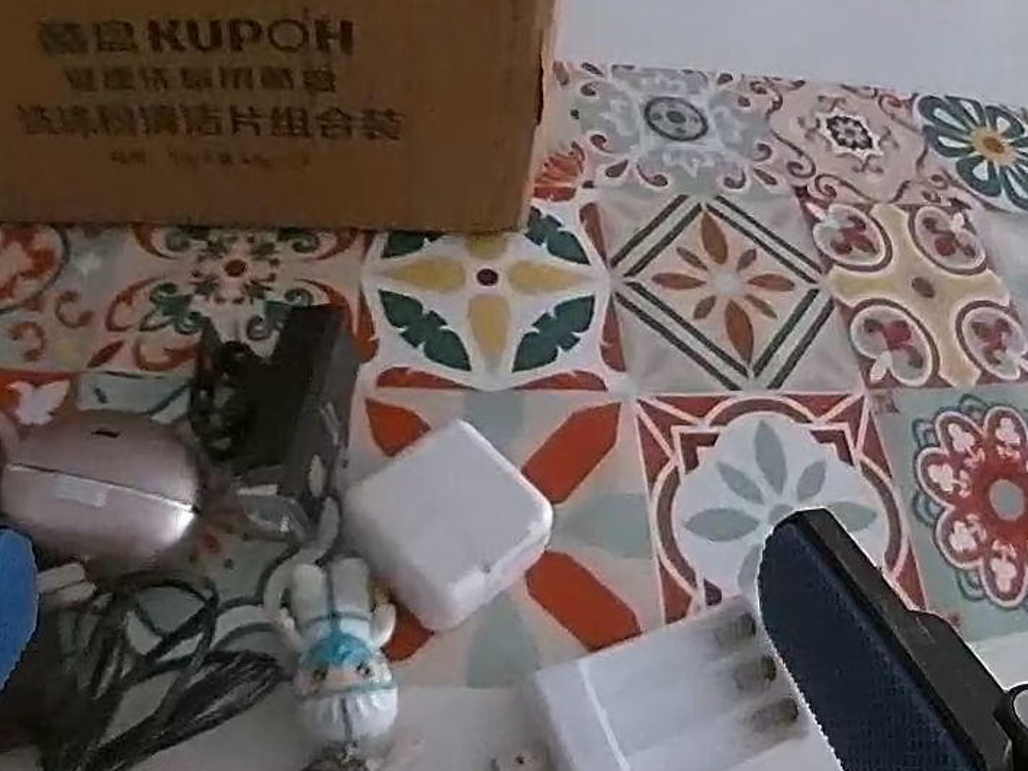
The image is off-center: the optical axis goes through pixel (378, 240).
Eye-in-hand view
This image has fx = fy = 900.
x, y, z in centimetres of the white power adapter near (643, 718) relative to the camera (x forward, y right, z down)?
(20.5, 6.4, 11.7)
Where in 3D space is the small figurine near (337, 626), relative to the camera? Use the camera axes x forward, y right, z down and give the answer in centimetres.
(21.2, -1.5, 9.0)
